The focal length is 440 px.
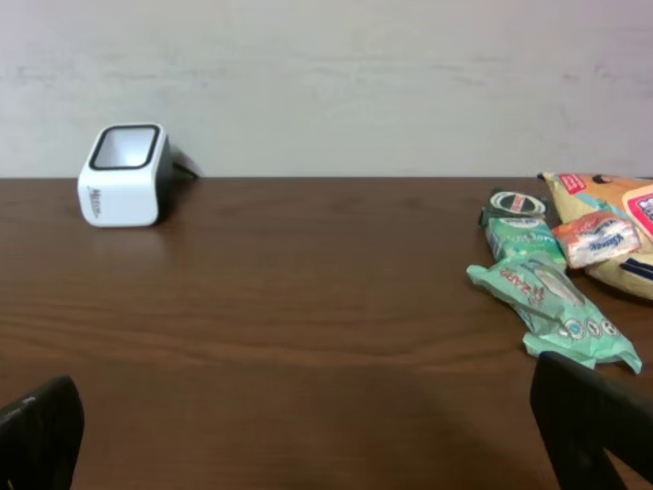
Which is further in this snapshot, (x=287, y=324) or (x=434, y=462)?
(x=287, y=324)

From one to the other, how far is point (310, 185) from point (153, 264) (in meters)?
0.252

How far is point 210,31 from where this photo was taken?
524mm

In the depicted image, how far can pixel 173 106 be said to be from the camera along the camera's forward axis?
0.573 metres

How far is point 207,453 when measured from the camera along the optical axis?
26.5cm

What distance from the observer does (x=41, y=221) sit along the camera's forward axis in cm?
51.6

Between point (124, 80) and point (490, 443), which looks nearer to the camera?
point (490, 443)

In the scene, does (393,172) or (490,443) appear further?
(393,172)

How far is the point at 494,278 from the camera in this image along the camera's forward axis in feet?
1.220

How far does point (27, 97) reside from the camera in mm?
563

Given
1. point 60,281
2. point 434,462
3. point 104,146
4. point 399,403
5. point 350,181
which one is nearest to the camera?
point 434,462

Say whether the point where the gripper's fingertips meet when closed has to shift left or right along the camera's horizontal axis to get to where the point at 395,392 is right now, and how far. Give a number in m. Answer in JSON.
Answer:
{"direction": "right", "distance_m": 0.054}

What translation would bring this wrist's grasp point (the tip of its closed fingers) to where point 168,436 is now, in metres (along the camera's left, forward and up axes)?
(0.094, 0.180, -0.088)

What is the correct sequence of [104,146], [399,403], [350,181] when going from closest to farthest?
[399,403] → [104,146] → [350,181]

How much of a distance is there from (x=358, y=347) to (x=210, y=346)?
11.6 cm

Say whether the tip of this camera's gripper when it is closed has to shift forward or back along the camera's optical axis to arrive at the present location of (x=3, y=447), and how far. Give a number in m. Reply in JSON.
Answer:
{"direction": "back", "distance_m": 0.030}

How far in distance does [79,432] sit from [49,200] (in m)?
0.582

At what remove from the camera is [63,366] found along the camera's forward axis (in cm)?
32.1

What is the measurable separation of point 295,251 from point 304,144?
0.666ft

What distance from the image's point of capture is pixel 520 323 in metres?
0.371

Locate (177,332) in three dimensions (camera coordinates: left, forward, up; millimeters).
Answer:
(123, 356, -72)

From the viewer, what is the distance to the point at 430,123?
59.7 centimetres

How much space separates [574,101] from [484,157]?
0.126 meters

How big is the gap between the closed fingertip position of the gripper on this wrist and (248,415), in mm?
215

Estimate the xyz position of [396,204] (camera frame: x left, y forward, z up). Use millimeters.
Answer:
(-87, 561, 50)

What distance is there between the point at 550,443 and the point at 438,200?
0.498 metres

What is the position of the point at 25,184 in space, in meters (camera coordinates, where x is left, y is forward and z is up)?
(0.442, 0.613, 0.089)
